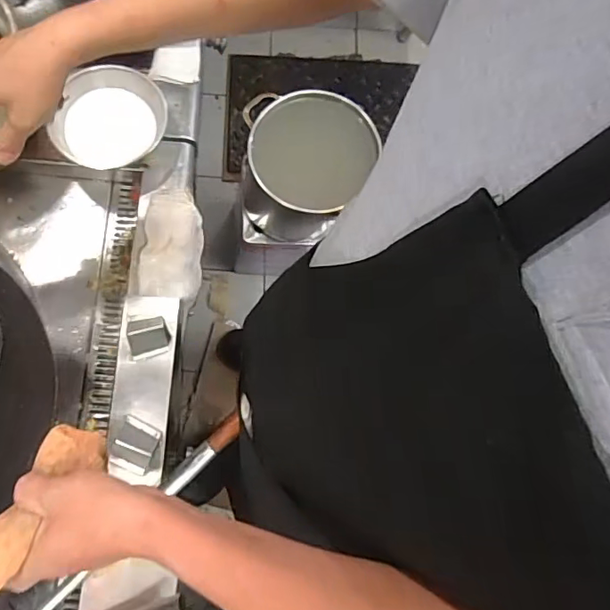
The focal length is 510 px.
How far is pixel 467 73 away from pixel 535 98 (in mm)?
56

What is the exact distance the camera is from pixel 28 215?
734 mm

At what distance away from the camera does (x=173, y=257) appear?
726 millimetres

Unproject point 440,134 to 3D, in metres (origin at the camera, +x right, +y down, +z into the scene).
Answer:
(0.071, -0.096, 0.287)

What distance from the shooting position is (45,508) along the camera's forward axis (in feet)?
1.24

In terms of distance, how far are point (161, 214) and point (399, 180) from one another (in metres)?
0.51

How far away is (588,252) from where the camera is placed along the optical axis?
21.0 centimetres

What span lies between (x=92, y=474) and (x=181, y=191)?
47.5 centimetres

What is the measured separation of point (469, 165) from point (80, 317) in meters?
0.65

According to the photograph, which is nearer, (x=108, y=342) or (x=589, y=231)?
(x=589, y=231)

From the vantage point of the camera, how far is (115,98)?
0.70m

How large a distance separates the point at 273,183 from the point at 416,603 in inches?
29.41

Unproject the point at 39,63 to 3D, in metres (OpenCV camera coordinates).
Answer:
(-0.211, -0.193, 0.351)

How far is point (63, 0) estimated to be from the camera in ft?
2.44

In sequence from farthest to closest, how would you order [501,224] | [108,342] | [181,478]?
[108,342]
[181,478]
[501,224]

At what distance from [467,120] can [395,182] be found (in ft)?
0.18

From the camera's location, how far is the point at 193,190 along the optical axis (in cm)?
77.0

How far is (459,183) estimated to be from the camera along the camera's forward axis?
0.27m

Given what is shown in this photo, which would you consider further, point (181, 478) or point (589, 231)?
point (181, 478)

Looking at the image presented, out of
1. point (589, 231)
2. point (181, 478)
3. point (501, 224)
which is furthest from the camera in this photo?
point (181, 478)

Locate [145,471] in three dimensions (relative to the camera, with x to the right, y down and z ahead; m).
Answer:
(-0.214, 0.208, 0.676)

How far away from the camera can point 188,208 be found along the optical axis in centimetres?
75.3
